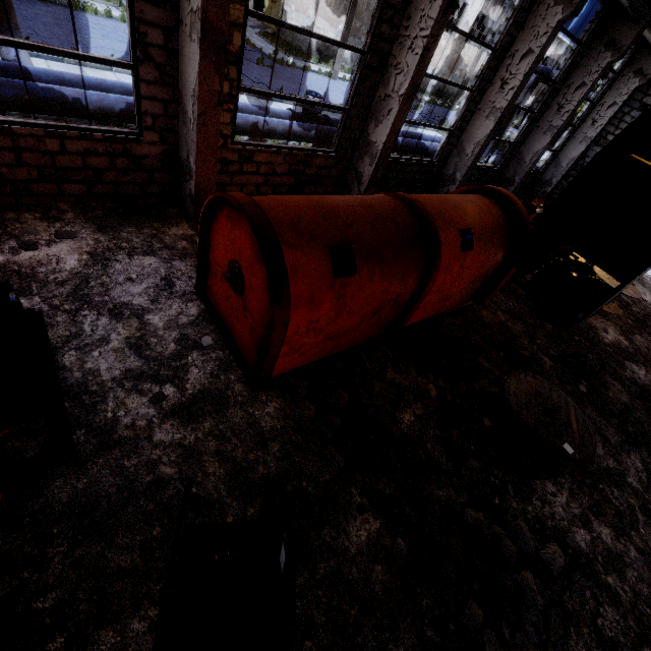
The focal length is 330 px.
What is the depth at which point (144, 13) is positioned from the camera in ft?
15.3

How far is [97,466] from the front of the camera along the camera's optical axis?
11.1 ft

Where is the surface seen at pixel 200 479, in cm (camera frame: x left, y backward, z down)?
(139, -364, 172)

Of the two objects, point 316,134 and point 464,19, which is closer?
point 316,134

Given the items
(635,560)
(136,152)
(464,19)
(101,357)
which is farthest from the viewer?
(464,19)

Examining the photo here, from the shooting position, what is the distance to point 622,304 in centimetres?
1136

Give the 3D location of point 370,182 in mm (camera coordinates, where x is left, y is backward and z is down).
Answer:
(-1199, -8625, -3787)

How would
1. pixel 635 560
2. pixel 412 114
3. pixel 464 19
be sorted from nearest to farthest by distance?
pixel 635 560 → pixel 412 114 → pixel 464 19

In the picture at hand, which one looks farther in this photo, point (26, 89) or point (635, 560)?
point (26, 89)

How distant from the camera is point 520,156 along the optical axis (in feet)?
44.1

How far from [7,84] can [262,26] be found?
3420cm

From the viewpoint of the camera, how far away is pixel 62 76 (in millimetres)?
7660

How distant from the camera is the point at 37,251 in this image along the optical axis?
497 centimetres

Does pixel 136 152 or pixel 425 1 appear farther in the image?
pixel 425 1

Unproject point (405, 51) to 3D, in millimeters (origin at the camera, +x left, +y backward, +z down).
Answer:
(-1700, -6930, -5836)

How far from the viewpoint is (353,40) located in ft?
94.6

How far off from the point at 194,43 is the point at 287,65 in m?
23.8

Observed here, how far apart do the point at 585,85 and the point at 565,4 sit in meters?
4.71

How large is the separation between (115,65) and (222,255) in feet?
11.2

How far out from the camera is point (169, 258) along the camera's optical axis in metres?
5.75

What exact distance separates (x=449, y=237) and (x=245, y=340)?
12.4 feet

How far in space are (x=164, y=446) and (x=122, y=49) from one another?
1866 centimetres

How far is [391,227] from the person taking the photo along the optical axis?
15.6 ft
